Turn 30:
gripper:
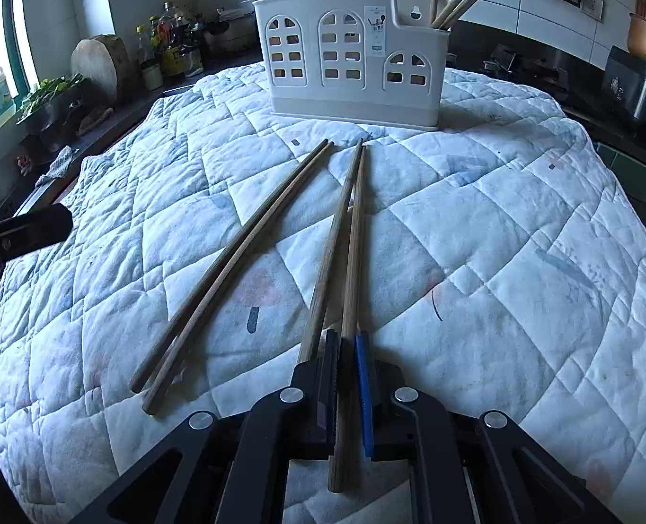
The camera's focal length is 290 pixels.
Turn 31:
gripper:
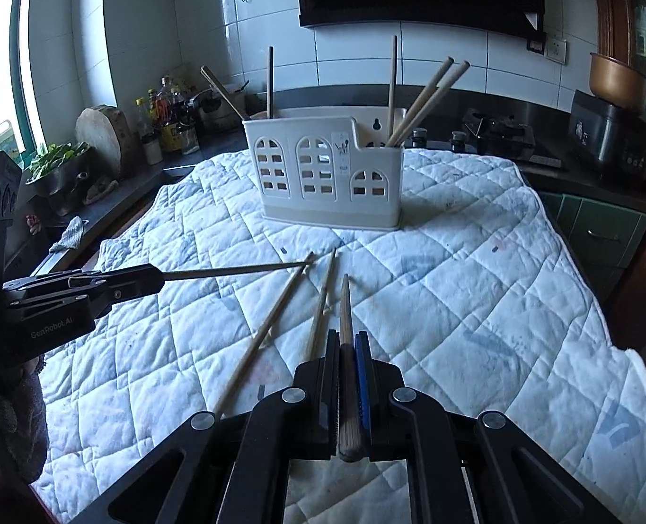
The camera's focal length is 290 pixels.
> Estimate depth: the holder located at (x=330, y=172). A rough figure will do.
around 33 centimetres
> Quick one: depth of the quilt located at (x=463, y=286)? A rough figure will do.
around 27 centimetres
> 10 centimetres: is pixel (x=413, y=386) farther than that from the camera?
yes
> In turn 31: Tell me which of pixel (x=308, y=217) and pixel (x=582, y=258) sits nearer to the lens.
pixel (x=308, y=217)
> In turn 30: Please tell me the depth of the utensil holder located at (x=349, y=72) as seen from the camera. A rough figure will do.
around 24 centimetres
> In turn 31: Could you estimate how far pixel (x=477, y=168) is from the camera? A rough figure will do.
around 49 centimetres
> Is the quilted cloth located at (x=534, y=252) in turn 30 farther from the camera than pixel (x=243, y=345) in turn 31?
no
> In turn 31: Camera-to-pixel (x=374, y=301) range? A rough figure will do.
around 27 centimetres
